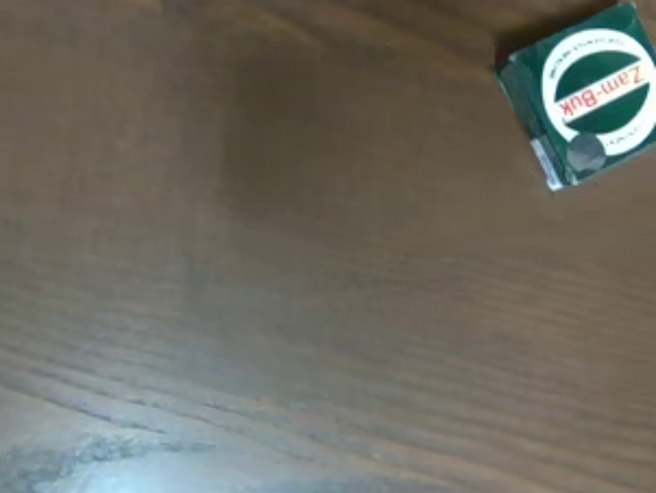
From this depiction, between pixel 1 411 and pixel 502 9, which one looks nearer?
pixel 1 411

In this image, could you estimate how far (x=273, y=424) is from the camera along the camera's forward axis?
0.306 meters

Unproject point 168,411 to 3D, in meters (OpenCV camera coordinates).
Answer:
(-0.067, 0.070, 0.301)

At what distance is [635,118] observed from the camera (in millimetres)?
303

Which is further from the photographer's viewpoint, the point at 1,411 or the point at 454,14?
the point at 454,14

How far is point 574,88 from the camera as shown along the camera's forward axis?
30.0cm

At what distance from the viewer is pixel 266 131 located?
0.311 metres

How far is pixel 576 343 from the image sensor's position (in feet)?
1.057

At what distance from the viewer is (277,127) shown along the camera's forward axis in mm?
311

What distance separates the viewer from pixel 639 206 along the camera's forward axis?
0.328m

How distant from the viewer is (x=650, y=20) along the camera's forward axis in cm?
33.3

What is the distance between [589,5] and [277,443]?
247 mm

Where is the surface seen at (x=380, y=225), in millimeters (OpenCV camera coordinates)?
(23, -9, 315)

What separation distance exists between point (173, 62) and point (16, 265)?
0.109 metres

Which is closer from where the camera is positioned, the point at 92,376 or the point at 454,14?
the point at 92,376

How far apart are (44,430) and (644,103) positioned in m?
0.290

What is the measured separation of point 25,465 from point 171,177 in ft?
0.440

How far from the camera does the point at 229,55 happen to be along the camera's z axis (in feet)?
1.018

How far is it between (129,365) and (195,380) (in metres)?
0.028

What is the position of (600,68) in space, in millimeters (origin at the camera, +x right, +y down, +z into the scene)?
(117, -76, 301)

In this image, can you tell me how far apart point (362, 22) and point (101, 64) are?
0.117 m
